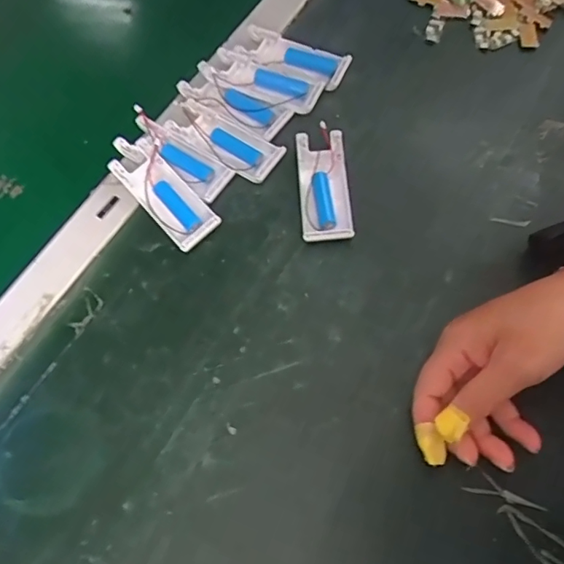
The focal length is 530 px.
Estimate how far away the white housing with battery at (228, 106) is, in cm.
47.2
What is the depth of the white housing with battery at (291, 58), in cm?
49.9
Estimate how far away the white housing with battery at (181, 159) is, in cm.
45.0
